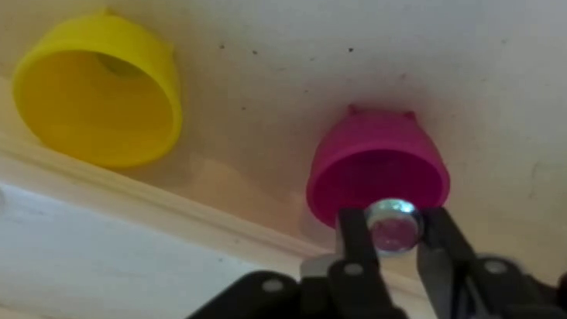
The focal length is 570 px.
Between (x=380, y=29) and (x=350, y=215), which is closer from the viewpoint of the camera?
(x=350, y=215)

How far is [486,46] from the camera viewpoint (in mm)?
224

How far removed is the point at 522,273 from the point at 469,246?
17 millimetres

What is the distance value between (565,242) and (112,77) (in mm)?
253

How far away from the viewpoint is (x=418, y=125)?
0.788 feet

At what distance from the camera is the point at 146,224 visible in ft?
0.641

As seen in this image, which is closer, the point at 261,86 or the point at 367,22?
the point at 367,22

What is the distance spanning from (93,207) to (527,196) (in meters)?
0.211

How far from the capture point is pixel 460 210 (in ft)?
0.972

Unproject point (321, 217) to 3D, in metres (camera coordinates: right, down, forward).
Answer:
(0.016, 0.025, 0.244)

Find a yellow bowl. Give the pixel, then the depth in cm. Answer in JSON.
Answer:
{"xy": [100, 93], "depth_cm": 22.6}

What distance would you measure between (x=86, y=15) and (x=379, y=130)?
120 mm

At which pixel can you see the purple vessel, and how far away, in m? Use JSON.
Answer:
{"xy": [379, 132], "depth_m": 0.219}

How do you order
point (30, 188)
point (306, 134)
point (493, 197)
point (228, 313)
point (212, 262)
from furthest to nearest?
point (493, 197) → point (306, 134) → point (212, 262) → point (30, 188) → point (228, 313)

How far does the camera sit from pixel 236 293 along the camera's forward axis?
4.59 inches

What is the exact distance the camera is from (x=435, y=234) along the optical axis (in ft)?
0.492

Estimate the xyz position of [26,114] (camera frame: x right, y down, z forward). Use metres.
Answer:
(-0.093, -0.016, 0.209)

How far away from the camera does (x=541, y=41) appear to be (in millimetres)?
221

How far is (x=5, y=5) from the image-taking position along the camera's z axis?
0.215m
